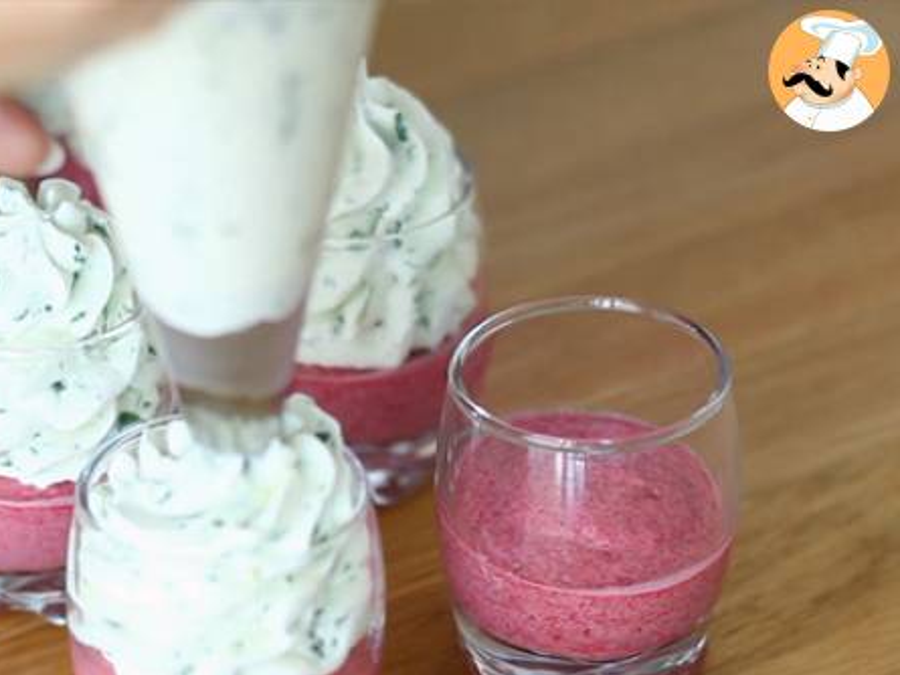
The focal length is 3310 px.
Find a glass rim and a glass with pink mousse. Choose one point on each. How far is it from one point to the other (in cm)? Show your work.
Glass rim: pixel (168, 419), depth ≈ 63.5 cm
Glass with pink mousse: pixel (227, 627), depth ≈ 61.1 cm
Gap across the image ≈ 4.0 cm
Depth gap = 63.5 - 61.1 = 2.4 cm
Total distance = √(gap across the image² + depth gap²) = √(4.0² + 2.4²) = 4.7 cm
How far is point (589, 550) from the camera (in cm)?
66.3
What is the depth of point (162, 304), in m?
0.57
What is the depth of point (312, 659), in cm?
62.2
